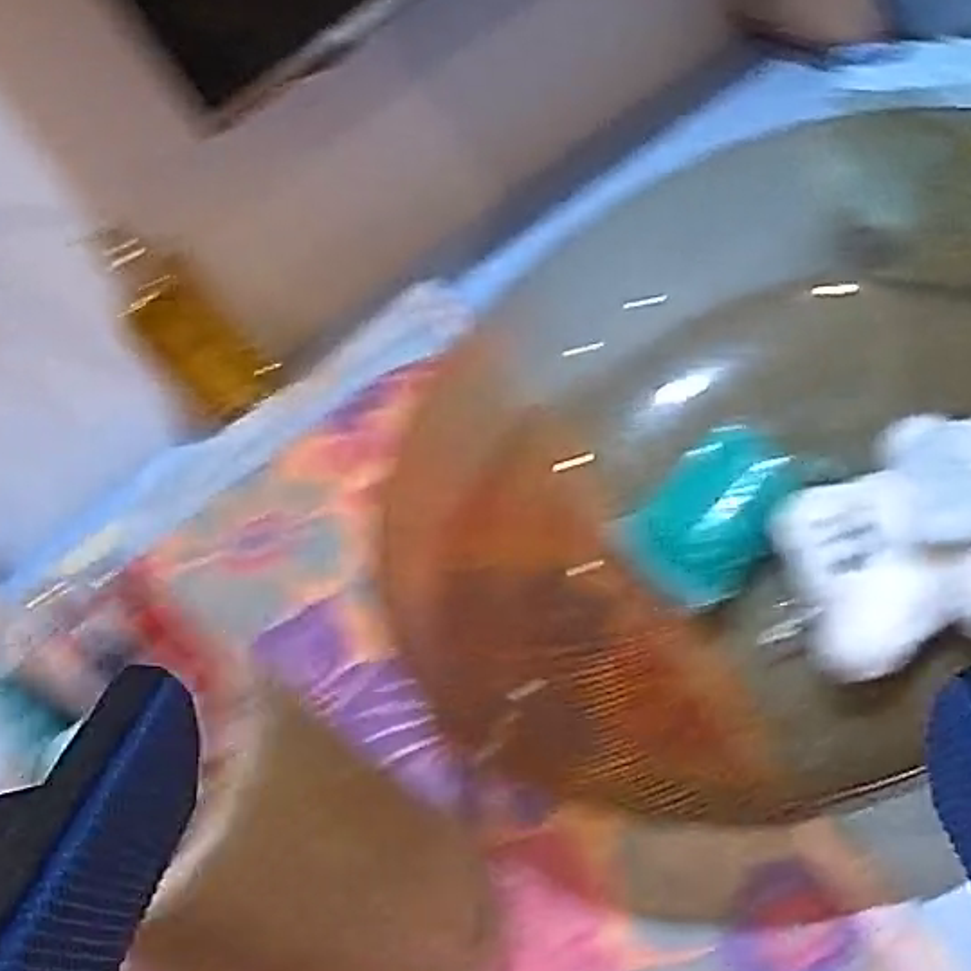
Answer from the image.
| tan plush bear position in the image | tan plush bear not found |
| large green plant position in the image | large green plant not found |
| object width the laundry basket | not in view |
